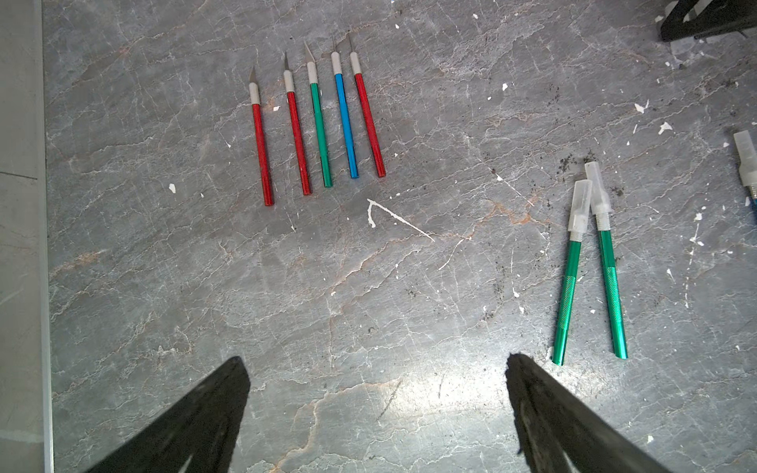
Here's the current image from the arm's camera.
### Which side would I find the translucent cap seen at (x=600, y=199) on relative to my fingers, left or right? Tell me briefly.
Right, that's it.

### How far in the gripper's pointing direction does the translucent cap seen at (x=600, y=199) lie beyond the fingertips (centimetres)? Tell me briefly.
The translucent cap seen at (x=600, y=199): 13.7 cm.

